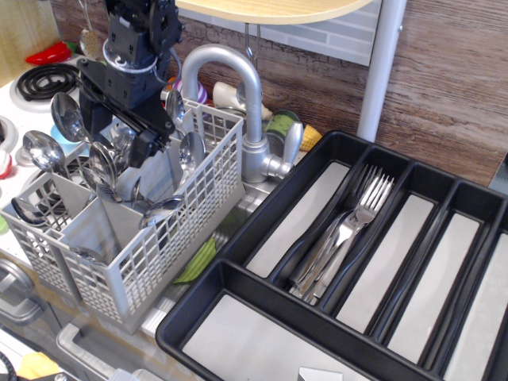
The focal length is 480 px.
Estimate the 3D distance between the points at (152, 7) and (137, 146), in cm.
13.1
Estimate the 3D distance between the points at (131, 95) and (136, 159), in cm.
6.5
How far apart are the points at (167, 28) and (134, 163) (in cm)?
13.3
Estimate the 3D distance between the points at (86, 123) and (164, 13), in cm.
15.0
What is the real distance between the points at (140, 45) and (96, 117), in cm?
11.6
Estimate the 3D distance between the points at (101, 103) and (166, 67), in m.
0.068
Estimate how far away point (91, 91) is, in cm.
41.3
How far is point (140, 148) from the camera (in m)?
0.411
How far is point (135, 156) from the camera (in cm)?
42.4
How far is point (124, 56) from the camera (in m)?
0.359
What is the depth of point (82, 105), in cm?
42.2
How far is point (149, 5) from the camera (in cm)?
31.5
